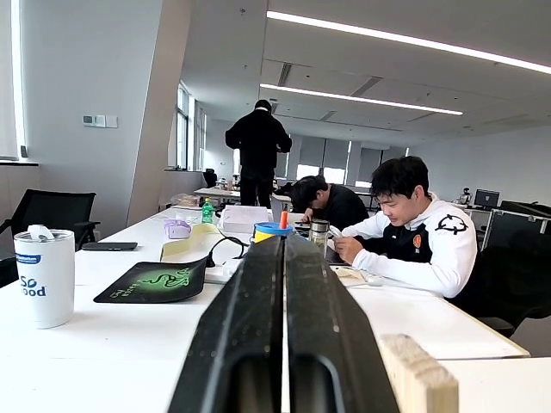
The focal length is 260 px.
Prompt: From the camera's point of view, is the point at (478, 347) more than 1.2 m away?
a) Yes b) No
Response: b)

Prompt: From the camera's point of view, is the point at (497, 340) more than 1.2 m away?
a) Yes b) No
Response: b)

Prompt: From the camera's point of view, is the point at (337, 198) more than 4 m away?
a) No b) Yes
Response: a)

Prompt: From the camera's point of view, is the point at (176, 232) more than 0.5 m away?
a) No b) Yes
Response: b)

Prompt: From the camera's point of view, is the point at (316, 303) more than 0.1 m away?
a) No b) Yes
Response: a)

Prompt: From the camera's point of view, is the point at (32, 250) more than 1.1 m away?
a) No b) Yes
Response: a)

